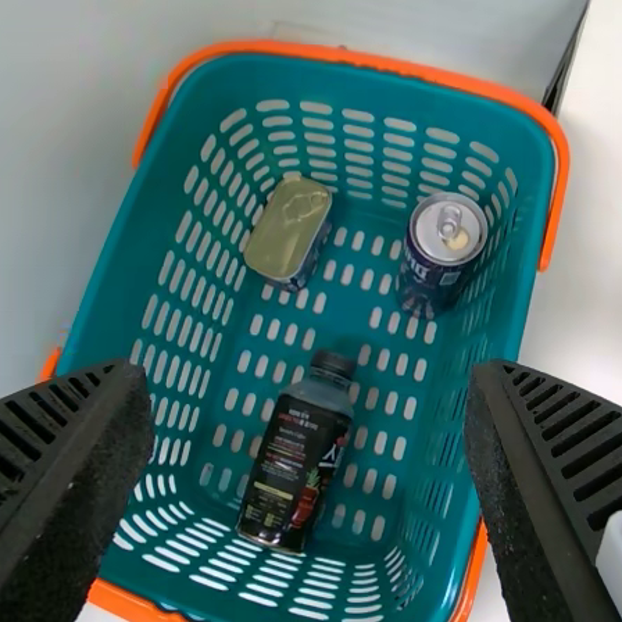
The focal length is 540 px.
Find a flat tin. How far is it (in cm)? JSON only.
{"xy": [290, 229], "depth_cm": 49.4}
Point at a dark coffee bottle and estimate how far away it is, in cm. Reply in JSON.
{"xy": [290, 465], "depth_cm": 42.5}
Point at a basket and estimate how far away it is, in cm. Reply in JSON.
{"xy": [533, 181], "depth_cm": 34.6}
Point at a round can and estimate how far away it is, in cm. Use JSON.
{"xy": [440, 250], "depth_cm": 37.3}
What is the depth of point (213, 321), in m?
0.476
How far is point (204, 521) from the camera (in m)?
0.452
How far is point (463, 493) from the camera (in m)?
0.298
